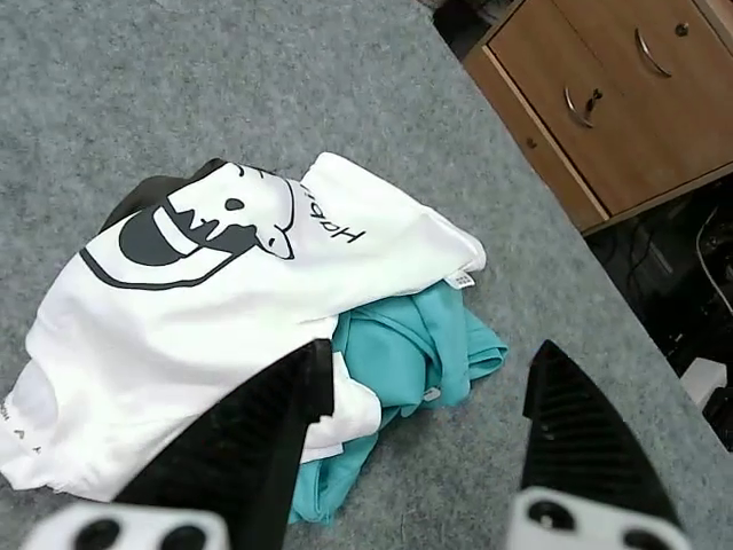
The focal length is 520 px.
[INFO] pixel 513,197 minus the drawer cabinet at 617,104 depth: -0.54 meters
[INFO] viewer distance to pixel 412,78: 0.46 meters
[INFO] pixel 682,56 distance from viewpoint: 0.86 meters
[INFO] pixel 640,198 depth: 1.08 meters
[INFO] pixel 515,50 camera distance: 1.08 meters
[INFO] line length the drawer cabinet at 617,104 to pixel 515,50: 0.24 meters
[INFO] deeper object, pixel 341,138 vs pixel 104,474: Pixel 341,138
